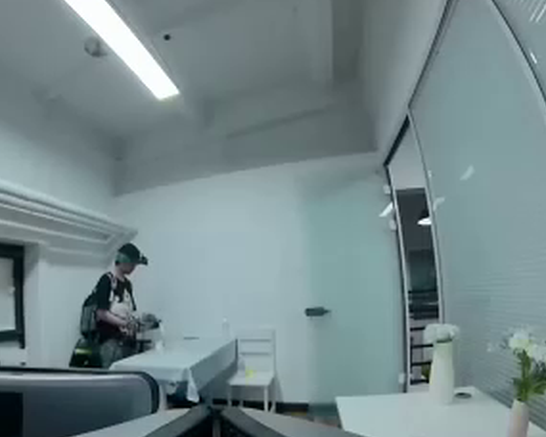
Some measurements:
Depth-wise, which is further back, the spot at column 294, row 77 or the spot at column 460, row 167?
The spot at column 294, row 77
Depth-wise, which is further back, the spot at column 163, row 117 or the spot at column 75, row 58?
The spot at column 163, row 117
How much is the distance from the spot at column 460, row 167 to the spot at column 299, row 232, in feet?
Around 5.6 feet
For the log: distance between the spot at column 294, row 77 and the spot at column 75, row 58, in feet?
Around 7.6 feet
how far is the spot at column 340, row 85 from the spot at column 163, row 117 in real life
Report lengths in feet.
Around 7.0 feet
what is distance of the spot at column 198, row 87 to the camera
Report lengths in feet.
Around 10.3 feet
Is the separation between the spot at column 299, row 232 and the camera under 20 feet? Yes or no?
Yes
Say the depth of the spot at column 340, row 85. Report lengths in feet.
Around 10.9 feet
